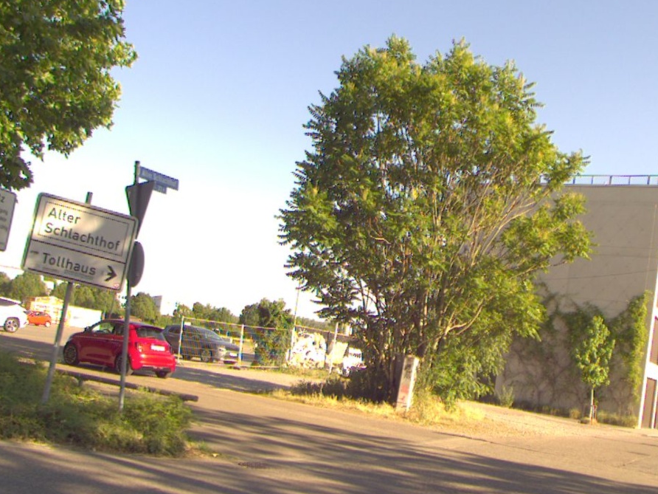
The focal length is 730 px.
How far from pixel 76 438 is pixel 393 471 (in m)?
4.44

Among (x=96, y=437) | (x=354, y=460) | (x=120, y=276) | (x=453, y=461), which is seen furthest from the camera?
(x=453, y=461)

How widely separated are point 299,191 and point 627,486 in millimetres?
11580

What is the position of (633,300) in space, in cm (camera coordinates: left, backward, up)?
(-1876, -4367, -309)

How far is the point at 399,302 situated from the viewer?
1999 cm

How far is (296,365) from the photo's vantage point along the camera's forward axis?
3668 cm

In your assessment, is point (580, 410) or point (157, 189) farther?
point (580, 410)

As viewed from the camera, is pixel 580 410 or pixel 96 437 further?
pixel 580 410

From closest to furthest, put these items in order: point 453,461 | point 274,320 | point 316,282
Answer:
point 453,461
point 316,282
point 274,320

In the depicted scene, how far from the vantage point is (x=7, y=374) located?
10.7m

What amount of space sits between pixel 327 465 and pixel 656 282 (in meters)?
38.3

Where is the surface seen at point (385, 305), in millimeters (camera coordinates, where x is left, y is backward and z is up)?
(-1560, -19861, -1535)

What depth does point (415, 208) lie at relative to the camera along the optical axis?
21433 millimetres

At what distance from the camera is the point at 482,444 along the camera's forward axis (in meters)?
15.1

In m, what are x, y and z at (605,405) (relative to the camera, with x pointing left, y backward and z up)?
(-17.11, -43.30, -9.32)

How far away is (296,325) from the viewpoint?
119 ft

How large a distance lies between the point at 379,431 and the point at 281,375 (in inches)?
744

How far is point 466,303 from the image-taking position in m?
19.7

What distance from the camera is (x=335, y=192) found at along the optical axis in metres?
21.3

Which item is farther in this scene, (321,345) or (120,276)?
(321,345)

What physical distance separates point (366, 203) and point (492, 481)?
9.49 metres

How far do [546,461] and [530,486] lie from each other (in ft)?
11.2

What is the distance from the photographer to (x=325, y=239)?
61.6ft
